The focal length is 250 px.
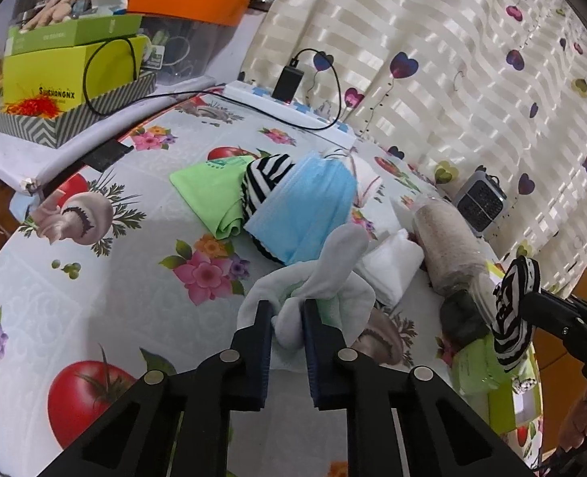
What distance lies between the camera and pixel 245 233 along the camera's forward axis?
191 millimetres

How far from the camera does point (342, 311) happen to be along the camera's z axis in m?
0.12

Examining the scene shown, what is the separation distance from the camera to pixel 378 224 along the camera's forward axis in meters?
0.29

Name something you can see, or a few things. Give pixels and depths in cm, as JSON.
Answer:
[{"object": "table", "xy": [132, 292], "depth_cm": 12.2}, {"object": "white sock", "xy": [327, 268], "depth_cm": 11.3}]

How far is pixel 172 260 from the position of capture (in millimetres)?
149

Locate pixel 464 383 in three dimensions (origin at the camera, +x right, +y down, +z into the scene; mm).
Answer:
(160, 132, 158)

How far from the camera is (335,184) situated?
168mm

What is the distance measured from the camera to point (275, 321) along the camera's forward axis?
0.354 ft

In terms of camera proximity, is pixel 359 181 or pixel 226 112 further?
pixel 226 112

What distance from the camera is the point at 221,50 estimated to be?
439 millimetres

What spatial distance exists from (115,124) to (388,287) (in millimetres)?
352

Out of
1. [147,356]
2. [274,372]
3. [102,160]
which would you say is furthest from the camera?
[102,160]

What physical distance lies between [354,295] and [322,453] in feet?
0.32

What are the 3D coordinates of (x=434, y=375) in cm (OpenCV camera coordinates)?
(4.7, 4.4, 6.2)

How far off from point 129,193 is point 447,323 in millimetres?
323

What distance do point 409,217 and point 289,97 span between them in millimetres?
292

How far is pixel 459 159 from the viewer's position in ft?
1.72

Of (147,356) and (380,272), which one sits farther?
(380,272)
